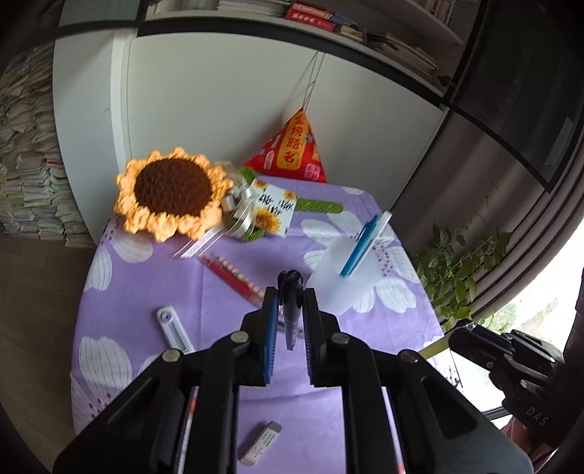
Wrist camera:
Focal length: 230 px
camera distance the point at [299, 430] minus the black marker at [291, 310]: 2.5 in
camera range to the point at [138, 318]: 8.6 in
the point at [221, 263] or the point at [289, 75] farther away: the point at [289, 75]
the point at [130, 213] distance to camera: 10.3 in
the black marker at [291, 310] → the point at [299, 430] length: 7.5 in
